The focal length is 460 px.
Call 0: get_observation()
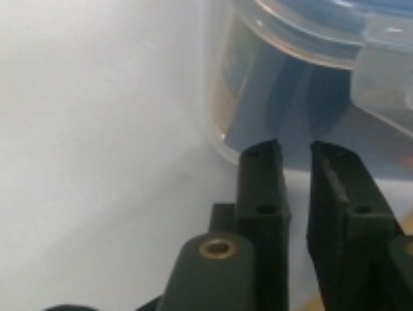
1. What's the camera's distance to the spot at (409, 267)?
Close to 65 mm.
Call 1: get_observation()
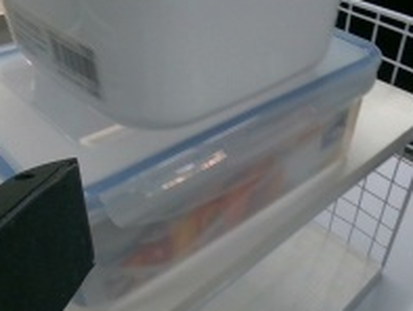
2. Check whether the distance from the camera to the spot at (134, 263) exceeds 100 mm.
yes
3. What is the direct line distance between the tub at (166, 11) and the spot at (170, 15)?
Close to 2 mm.
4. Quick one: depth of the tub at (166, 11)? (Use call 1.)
The depth is 137 mm.
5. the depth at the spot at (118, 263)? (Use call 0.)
111 mm.
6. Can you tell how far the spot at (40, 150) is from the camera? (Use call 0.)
Maybe 121 mm.
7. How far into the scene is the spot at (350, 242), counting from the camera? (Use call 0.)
The depth is 75 mm.
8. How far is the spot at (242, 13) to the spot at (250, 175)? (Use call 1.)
Somewhere around 76 mm.
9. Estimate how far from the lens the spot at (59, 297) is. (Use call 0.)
Somewhere near 106 mm.
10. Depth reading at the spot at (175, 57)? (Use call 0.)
The spot at (175, 57) sits about 140 mm away.
